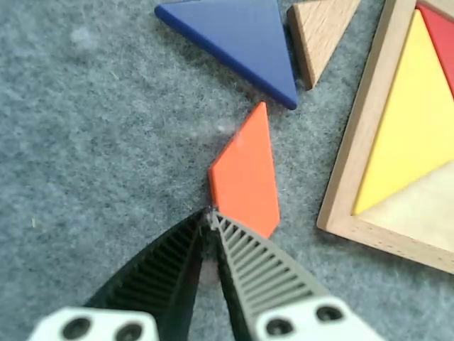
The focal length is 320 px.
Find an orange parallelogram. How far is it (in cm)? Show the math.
Pixel: (245, 175)
Edges: (208, 176), (274, 168)
Span in pixels = sqrt((274 - 208)**2 + (176 - 168)**2) = 66 px
Physical span ~ 2.6 cm
Depth = focal length * physical span / span in pixels = 320 * 2.6 / 66 = 12.6 cm
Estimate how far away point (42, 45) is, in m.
0.11
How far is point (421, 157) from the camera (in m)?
0.14
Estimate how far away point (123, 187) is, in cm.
12.0
